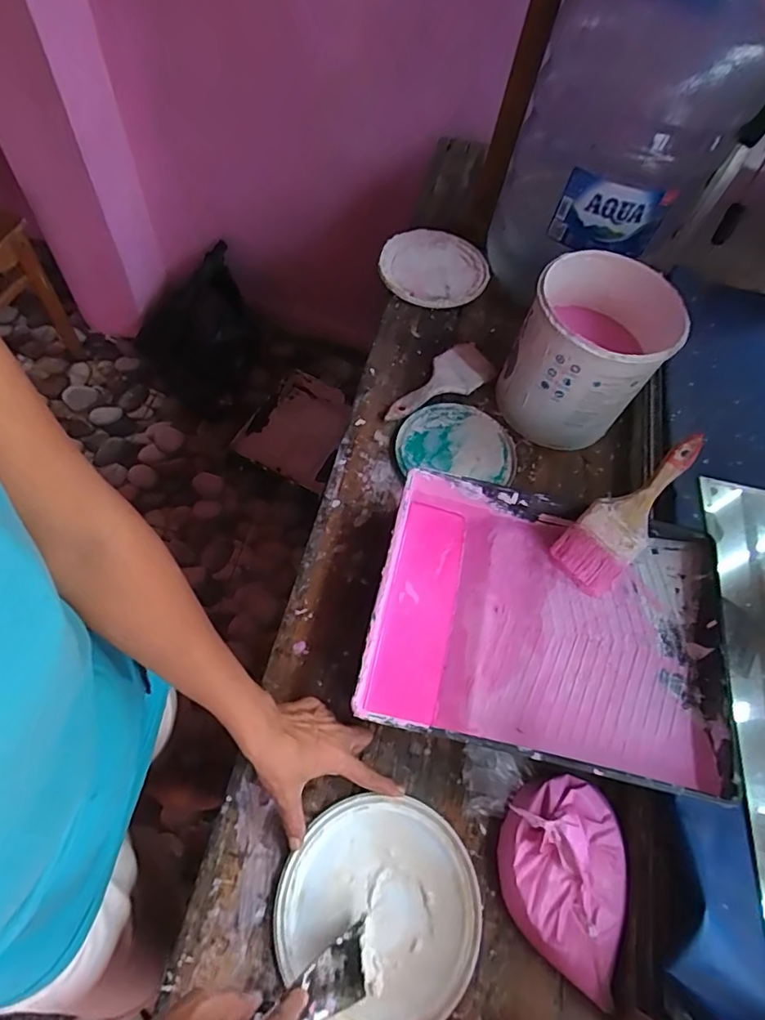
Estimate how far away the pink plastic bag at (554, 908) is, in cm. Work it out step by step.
Edges: (588, 783), (588, 999)
Real size across the view ≈ 19.7 cm
Size in the image = 999 − 783 = 216 px
Focal length ≈ 530 px
Depth = focal length × real size ÷ size in the image = 530 × 19.7 ÷ 216 = 48.3 cm
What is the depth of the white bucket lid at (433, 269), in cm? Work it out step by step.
Edges: (378, 269), (489, 269)
Real size across the view ≈ 18.2 cm
Size in the image = 489 − 378 = 111 px
Depth = focal length × real size ÷ size in the image = 530 × 18.2 ÷ 111 = 86.9 cm
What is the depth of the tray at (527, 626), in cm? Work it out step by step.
Edges: (368, 626), (728, 709)
Real size across the view ≈ 39.3 cm
Size in the image = √((728 − 368)² + (709 − 626)²) = 369 px
Depth = focal length × real size ÷ size in the image = 530 × 39.3 ÷ 369 = 56.4 cm
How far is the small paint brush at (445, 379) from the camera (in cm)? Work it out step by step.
Edges: (383, 420), (484, 356)
Real size across the view ≈ 17.0 cm
Size in the image = √((484 − 383)² + (420 − 356)²) = 120 px
Depth = focal length × real size ÷ size in the image = 530 × 17.0 ÷ 120 = 75.1 cm
